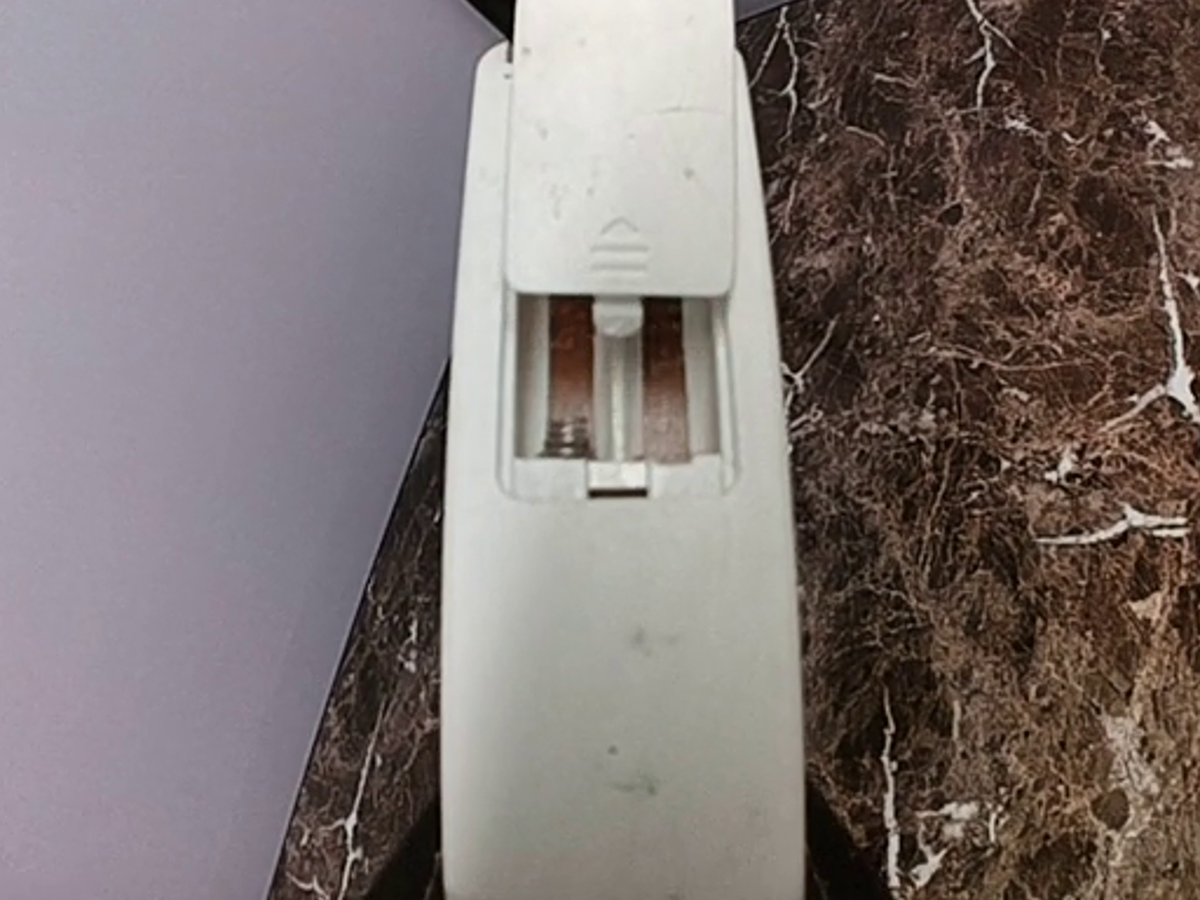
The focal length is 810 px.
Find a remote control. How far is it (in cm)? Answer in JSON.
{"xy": [622, 713], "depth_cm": 7.0}
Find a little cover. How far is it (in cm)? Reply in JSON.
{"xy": [622, 174], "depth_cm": 8.2}
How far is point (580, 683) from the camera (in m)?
0.071
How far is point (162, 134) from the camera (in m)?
0.582
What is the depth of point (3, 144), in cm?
48.2
